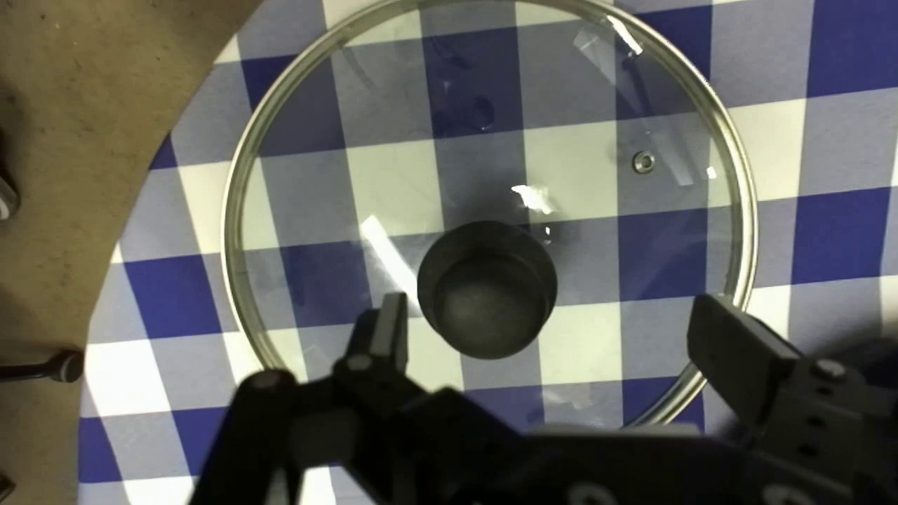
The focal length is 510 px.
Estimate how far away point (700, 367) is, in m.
0.154
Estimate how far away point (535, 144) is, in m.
0.227
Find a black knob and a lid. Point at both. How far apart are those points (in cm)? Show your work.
Black knob: pixel (487, 294), depth ≈ 18.5 cm
Lid: pixel (483, 90), depth ≈ 22.2 cm
Offset in the image plane ≈ 8.5 cm
Depth offset = 22.2 - 18.5 = 3.7 cm
Total distance = sqrt(offset in the image plane^2 + depth offset^2) = sqrt(8.5^2 + 3.7^2) = 9.3 cm
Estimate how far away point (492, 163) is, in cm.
23.0
